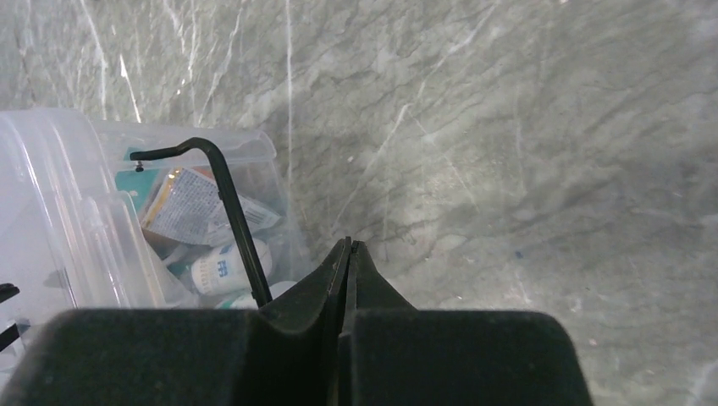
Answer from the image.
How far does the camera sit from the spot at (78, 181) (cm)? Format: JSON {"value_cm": 14.2}
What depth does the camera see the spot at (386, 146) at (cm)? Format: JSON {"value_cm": 20.6}
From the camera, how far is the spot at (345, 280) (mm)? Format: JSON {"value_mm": 101}
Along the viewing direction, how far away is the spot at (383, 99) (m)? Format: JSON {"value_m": 0.203}
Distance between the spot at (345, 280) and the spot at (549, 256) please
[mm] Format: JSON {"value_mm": 113}
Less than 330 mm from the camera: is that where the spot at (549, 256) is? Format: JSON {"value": true}
